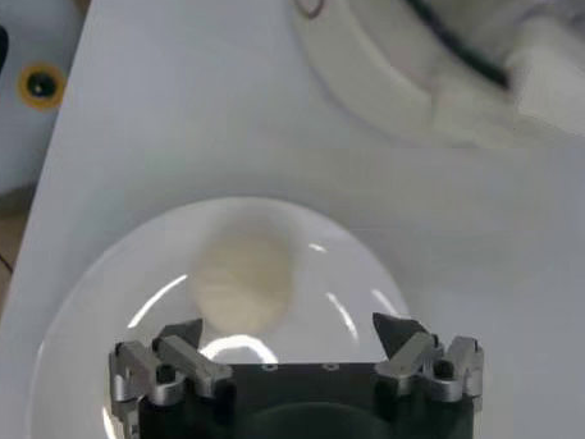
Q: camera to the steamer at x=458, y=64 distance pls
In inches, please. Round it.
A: 10 in
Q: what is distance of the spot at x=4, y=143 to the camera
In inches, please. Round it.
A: 30 in
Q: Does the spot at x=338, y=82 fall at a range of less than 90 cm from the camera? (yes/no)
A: yes
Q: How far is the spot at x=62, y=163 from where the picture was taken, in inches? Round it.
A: 13 in
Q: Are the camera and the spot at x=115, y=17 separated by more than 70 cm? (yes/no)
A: no
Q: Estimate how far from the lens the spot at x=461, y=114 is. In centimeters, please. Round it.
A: 27 cm
